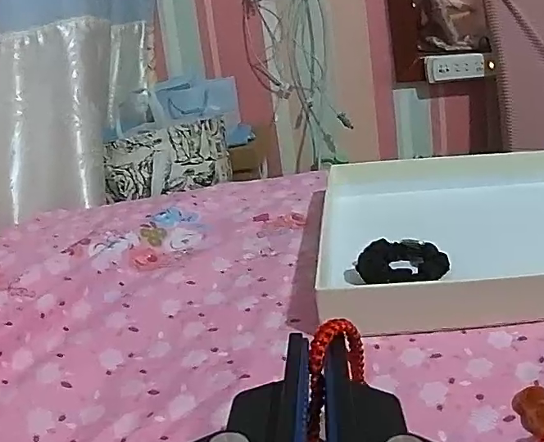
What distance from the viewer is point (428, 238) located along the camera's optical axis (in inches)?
15.12

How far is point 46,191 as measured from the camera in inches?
24.92

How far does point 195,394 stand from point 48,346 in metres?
0.110

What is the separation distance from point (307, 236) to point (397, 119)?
0.838 meters

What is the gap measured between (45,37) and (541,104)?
99.5 cm

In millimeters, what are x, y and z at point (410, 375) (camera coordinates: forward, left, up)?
(245, -70, -79)

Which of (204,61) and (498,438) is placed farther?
(204,61)

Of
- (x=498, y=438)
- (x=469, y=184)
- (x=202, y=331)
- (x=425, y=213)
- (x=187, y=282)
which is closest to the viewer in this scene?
(x=498, y=438)

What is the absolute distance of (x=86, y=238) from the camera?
1.518ft

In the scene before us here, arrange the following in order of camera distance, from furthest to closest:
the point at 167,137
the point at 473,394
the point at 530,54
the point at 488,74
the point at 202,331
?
the point at 488,74, the point at 530,54, the point at 167,137, the point at 202,331, the point at 473,394

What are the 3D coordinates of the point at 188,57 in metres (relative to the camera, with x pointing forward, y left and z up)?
(1.148, 0.203, 0.385)

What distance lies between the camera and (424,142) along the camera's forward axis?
46.96 inches

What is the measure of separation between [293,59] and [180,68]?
26.8cm

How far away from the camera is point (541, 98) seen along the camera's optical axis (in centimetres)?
100.4

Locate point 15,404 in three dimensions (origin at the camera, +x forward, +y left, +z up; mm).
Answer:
(245, 145, -101)

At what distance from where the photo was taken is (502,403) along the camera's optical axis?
8.29 inches

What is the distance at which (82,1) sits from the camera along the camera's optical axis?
613 mm

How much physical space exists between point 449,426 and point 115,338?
0.676ft

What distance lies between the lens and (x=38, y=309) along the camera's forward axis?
1.098 ft

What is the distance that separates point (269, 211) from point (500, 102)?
794mm

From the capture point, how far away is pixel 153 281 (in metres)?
0.373

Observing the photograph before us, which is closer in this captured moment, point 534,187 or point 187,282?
point 187,282

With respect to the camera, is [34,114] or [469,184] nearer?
[469,184]
